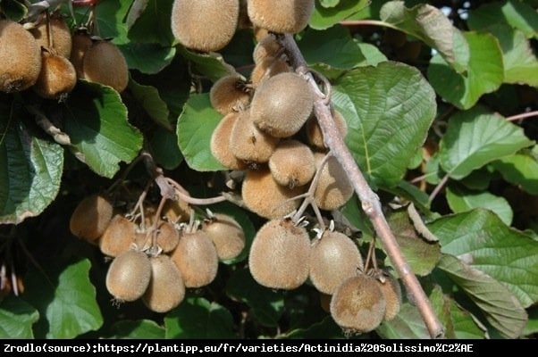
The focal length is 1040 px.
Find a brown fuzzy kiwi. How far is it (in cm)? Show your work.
Location: (280, 255)
Edges: (277, 288), (283, 219)
Size in pixels = √((283 - 277)² + (288 - 219)²) = 69 px
Physical size ≈ 5.6 cm
Distance = focal length × physical size / size in pixels = 1040 × 5.6 / 69 = 84.4 cm
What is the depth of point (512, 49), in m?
1.20
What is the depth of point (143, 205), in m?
0.99
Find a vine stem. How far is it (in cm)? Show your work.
Location: (366, 195)
Edges: (283, 37), (439, 336)
Size in pixels = √((439 - 283)² + (336 - 37)²) = 337 px
Physical size ≈ 24.6 cm
Distance = focal length × physical size / size in pixels = 1040 × 24.6 / 337 = 75.9 cm
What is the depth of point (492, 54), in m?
1.15
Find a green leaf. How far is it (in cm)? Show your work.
Location: (385, 117)
Edges: (383, 62), (387, 186)
Size in pixels = √((387 - 383)² + (186 - 62)²) = 124 px
Physical size ≈ 12.0 cm
Distance = focal length × physical size / size in pixels = 1040 × 12.0 / 124 = 100.6 cm
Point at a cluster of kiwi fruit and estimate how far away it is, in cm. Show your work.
Location: (155, 249)
Edges: (71, 231), (236, 256)
Size in pixels = √((236 - 71)² + (256 - 231)²) = 167 px
Physical size ≈ 15.0 cm
Distance = focal length × physical size / size in pixels = 1040 × 15.0 / 167 = 93.4 cm
